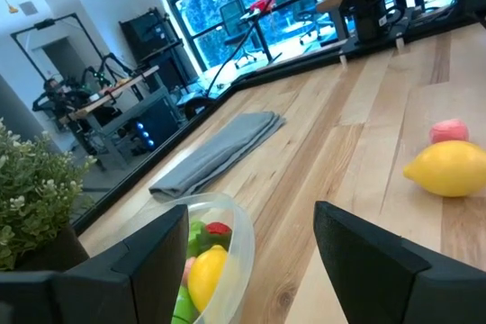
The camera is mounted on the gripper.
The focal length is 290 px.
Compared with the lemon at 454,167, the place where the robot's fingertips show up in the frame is lower.
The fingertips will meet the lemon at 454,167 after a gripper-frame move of 16.6 cm to the right, 2.2 cm down and 10.9 cm forward.
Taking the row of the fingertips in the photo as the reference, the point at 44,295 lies below it.
